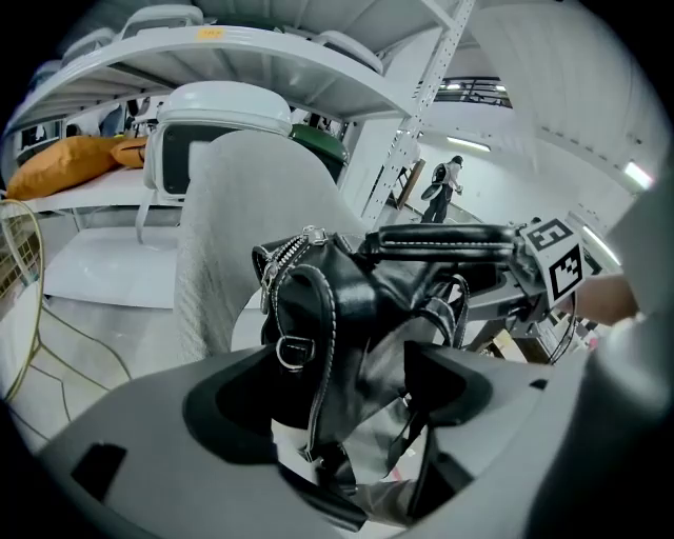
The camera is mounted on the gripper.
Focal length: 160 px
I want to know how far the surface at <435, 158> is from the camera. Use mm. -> Approx. 3512 mm.
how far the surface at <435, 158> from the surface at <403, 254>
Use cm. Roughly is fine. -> Approx. 535 cm.
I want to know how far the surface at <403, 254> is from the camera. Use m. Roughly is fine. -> Approx. 0.07 m.
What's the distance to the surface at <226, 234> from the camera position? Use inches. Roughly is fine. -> Approx. 7 in.
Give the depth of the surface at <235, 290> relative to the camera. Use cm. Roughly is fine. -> Approx. 21 cm.
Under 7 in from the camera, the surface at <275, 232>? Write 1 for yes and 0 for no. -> 0
